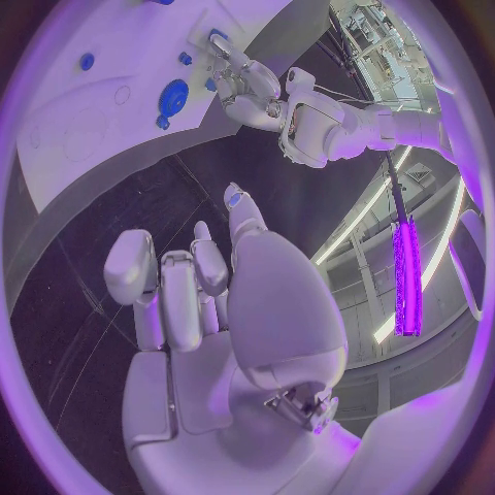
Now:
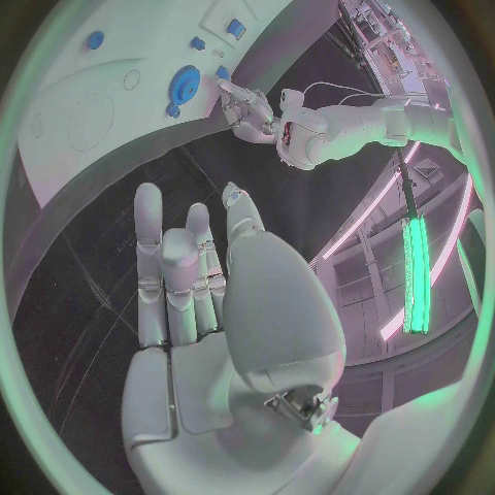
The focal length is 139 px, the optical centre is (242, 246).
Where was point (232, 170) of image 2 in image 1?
[223, 178]
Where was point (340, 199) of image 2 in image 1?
[332, 205]
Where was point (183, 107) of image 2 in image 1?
[172, 119]
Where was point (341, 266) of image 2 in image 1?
[335, 271]
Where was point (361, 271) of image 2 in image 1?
[354, 276]
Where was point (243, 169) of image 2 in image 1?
[235, 177]
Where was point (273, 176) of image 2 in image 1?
[265, 184]
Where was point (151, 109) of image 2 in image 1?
[142, 121]
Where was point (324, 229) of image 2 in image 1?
[315, 235]
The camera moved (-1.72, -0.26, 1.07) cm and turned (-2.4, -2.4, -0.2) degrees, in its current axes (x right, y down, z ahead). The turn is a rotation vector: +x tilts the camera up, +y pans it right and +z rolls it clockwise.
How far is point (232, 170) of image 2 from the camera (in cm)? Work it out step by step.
Same point in image 1: (223, 178)
Lens distortion: too large to triangulate
Depth by eye ≈ 91.2 cm
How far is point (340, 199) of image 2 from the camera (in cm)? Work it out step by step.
Same point in image 1: (332, 205)
Lens distortion: too large to triangulate
Depth by eye ≈ 99.4 cm
